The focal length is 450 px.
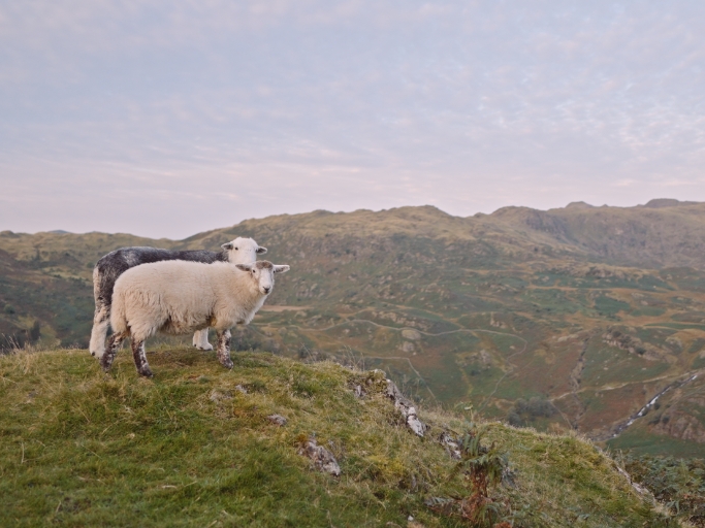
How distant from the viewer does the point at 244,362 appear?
11.1m

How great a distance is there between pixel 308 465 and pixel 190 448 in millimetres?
1885

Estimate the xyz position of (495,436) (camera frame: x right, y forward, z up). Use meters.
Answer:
(4.04, 12.64, -4.87)

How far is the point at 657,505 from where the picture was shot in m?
10.4

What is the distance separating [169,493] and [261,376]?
12.6 ft

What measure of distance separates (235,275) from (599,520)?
9512 millimetres

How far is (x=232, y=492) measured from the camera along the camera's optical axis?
20.7ft

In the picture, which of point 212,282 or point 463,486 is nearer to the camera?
point 463,486

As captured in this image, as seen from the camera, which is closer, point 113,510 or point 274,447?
point 113,510

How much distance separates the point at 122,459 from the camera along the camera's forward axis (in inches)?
271

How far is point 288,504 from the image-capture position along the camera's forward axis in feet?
20.4

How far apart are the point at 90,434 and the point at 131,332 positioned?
8.36 ft

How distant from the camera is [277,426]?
7.96 m

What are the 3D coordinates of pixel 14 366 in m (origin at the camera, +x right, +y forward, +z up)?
(-7.32, 10.17, -2.24)

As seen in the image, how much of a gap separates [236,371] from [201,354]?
5.78 feet

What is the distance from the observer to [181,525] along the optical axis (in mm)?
5635

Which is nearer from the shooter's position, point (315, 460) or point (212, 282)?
point (315, 460)

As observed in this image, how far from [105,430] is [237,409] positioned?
6.76 feet

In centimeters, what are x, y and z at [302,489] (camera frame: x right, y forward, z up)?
(-70, 654, -323)

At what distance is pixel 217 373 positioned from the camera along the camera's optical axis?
32.0 feet

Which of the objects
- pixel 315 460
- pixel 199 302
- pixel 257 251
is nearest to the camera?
pixel 315 460

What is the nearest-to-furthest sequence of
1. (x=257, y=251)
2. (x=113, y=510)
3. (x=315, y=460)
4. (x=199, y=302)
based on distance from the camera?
(x=113, y=510), (x=315, y=460), (x=199, y=302), (x=257, y=251)

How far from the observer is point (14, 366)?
33.4 ft
